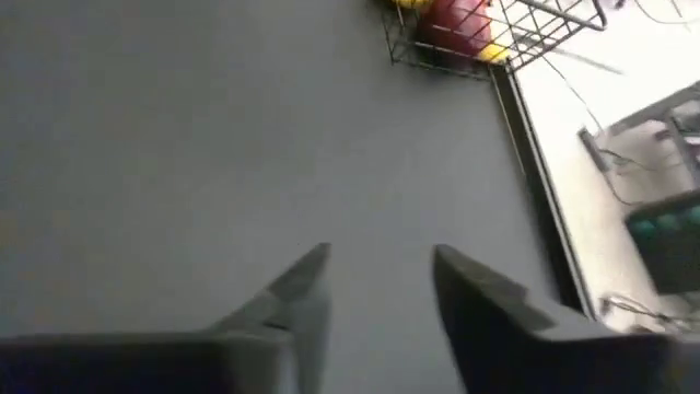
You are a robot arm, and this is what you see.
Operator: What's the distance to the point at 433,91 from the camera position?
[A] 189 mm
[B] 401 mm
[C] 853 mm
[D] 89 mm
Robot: B
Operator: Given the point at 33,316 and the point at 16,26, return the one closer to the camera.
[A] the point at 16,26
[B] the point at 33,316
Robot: B
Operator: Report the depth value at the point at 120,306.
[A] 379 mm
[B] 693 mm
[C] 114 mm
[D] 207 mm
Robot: D
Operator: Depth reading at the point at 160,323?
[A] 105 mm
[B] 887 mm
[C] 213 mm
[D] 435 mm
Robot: C
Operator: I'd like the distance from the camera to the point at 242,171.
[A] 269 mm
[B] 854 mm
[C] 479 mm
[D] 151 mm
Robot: A
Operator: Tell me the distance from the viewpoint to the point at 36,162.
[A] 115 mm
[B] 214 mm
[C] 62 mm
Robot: B
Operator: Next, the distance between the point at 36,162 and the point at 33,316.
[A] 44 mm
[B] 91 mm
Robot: B
